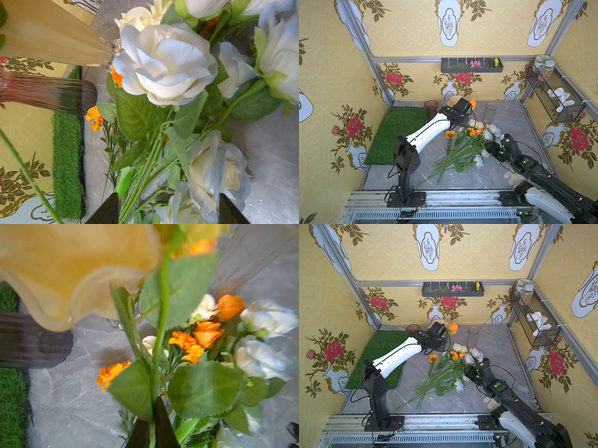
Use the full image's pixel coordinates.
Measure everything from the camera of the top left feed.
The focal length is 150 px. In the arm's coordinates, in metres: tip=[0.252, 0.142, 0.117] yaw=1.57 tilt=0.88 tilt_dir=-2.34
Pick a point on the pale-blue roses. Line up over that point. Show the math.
Pale-blue roses: pixel (216, 167)
Spot straight below the gripper: (205, 180)
Gap right in the picture ≈ 0.008 m
Gap up in the picture ≈ 0.013 m
Picture right, in the arm's axes = (cos(yaw), sin(yaw)) = (cos(1.57), sin(1.57)) = (0.001, 1.000)
Picture up, in the arm's axes = (-sin(yaw), cos(yaw)) = (-1.000, 0.001)
Move = gap right · picture right + gap up · picture up = 0.008 · (0.001, 1.000) + 0.013 · (-1.000, 0.001) = (-0.013, 0.008) m
New position = tip + move = (0.252, 0.142) + (-0.013, 0.008) = (0.239, 0.150) m
Distance to move = √((-0.013)² + 0.008²) = 0.015 m
Lined up to begin with (within 0.02 m)? 0.015 < 0.02, so yes
